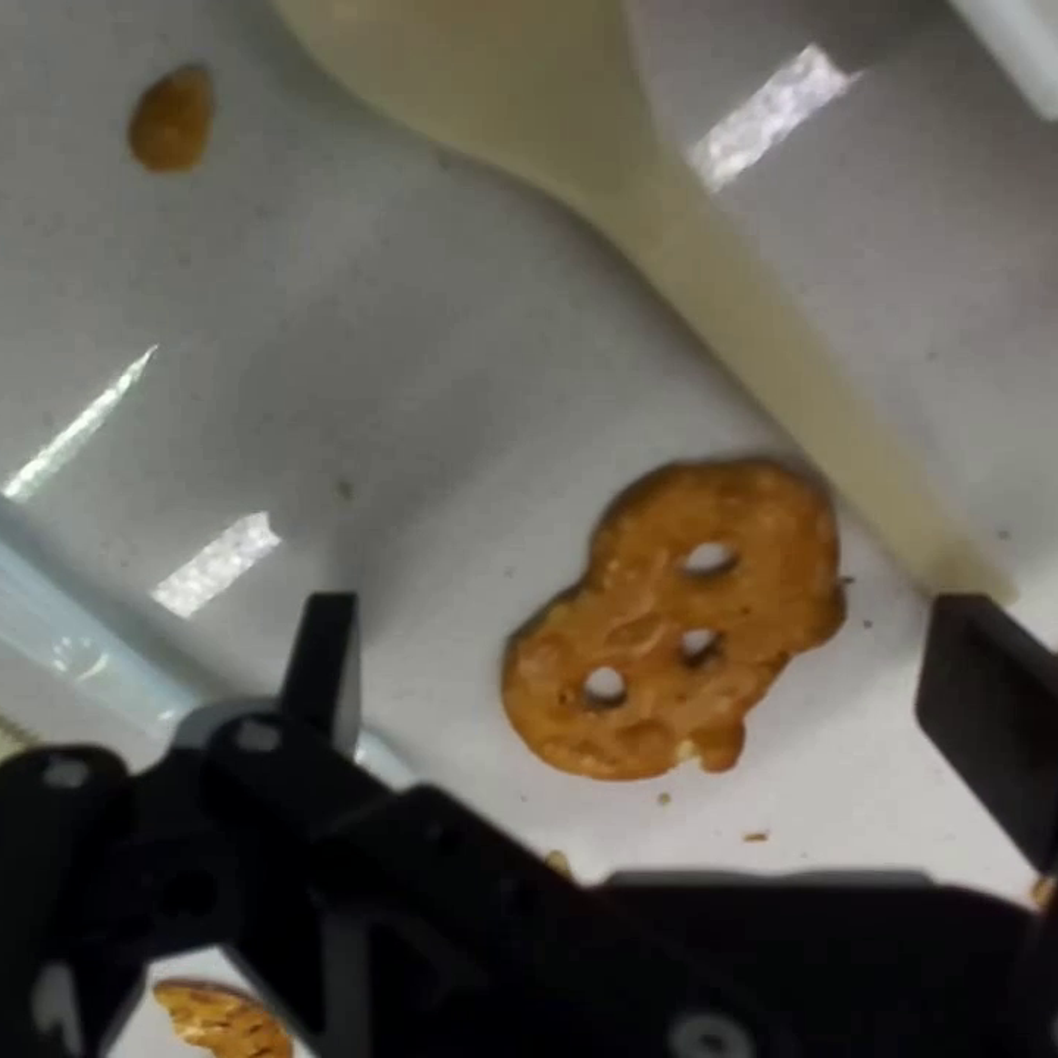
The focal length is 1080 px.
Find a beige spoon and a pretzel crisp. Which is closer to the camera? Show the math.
Beige spoon: at (503, 75), depth ≈ 13.1 cm
Pretzel crisp: at (704, 597), depth ≈ 16.5 cm
Compare the depths: 13.1 < 16.5
Answer: beige spoon
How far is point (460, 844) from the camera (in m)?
0.090
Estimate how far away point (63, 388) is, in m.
0.149
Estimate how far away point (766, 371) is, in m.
0.150
